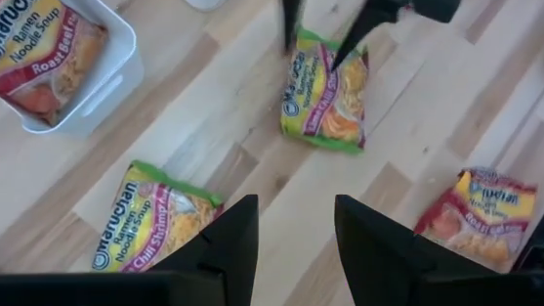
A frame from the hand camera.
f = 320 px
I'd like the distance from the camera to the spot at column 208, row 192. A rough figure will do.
15 inches
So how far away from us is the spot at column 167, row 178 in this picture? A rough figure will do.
15 inches
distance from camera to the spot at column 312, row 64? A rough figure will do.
16 inches
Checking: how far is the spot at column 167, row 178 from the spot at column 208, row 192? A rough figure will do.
2 inches
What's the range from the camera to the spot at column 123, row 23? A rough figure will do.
12 inches
